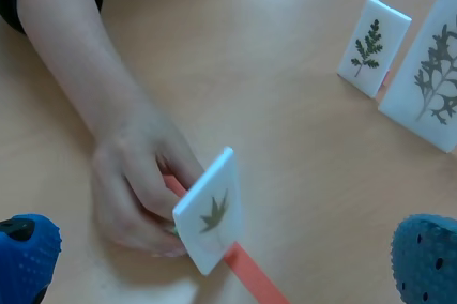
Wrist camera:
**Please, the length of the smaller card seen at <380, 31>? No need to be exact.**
about 9 centimeters

